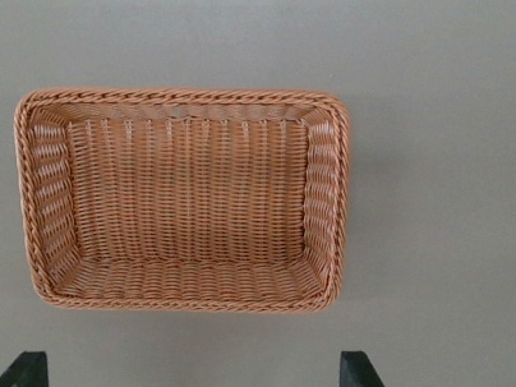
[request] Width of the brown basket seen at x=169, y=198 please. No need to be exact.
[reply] 9 in
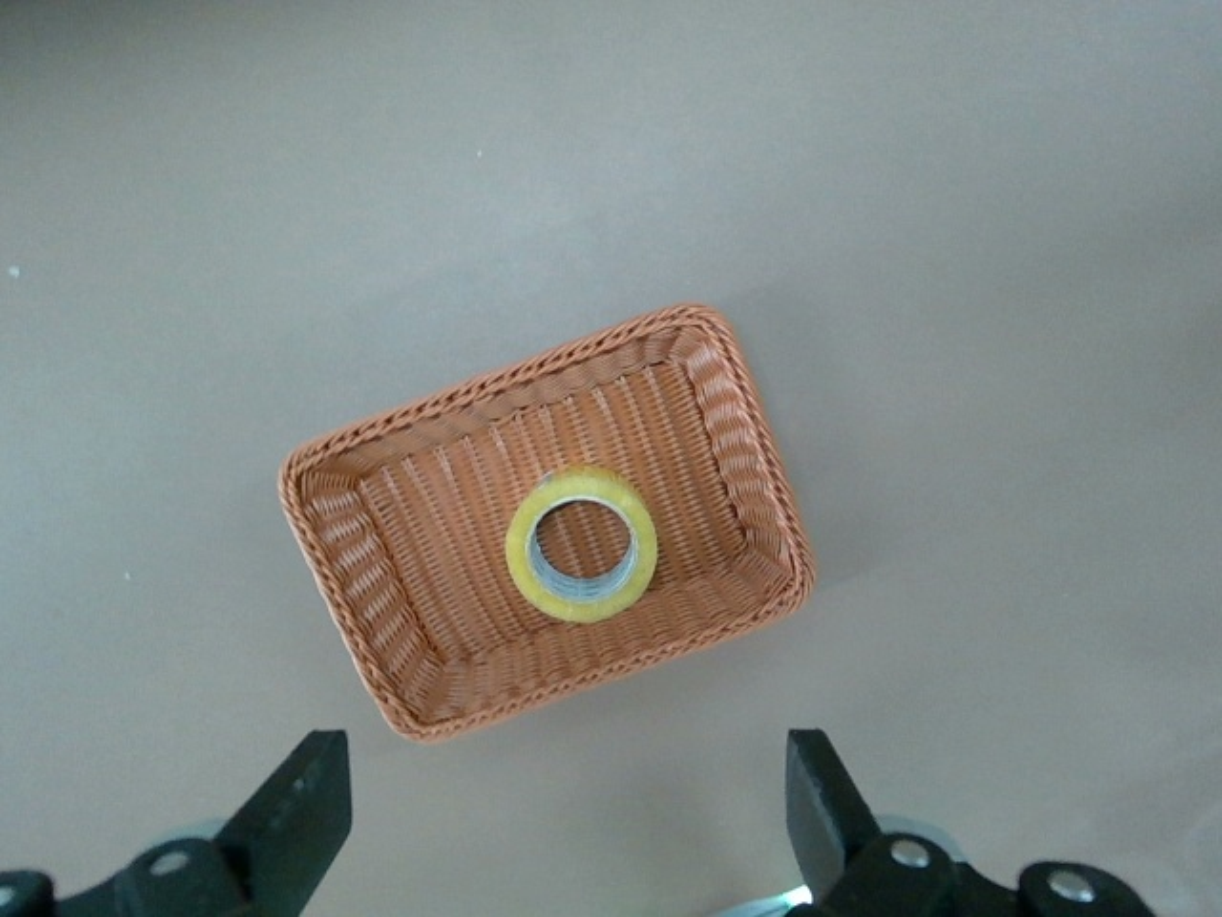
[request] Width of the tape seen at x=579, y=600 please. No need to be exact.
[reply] 4 in
